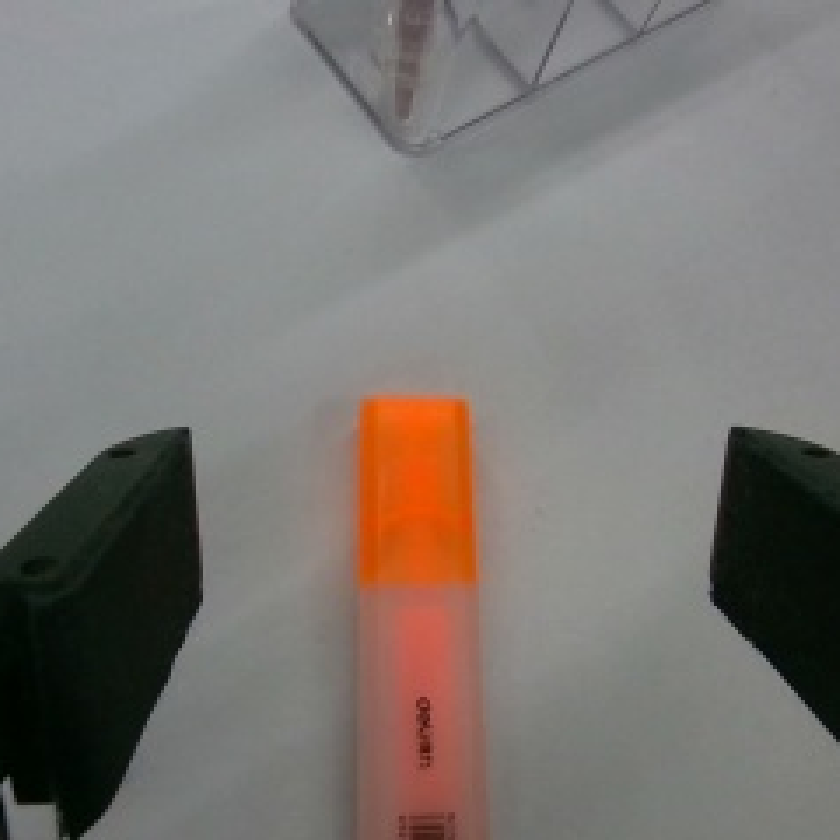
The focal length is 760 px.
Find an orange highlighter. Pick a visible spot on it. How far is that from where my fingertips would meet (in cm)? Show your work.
Where the fingertips would meet: pixel (459, 470), depth ≈ 11.4 cm
Orange highlighter: pixel (425, 778), depth ≈ 14.3 cm
Ahead = object depth - fingertip depth = 14.3 - 11.4 = 2.9 cm
Right of the fingertips ≈ -0.4 cm
Down from the fingertips ≈ 6.0 cm
Total distance = sqrt(ahead^2 + right^2 + down^2) = sqrt(2.9^2 + (-0.4)^2 + 6.0^2) = 6.7 cm
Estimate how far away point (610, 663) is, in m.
0.168
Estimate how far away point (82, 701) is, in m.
0.067
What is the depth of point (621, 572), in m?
0.175
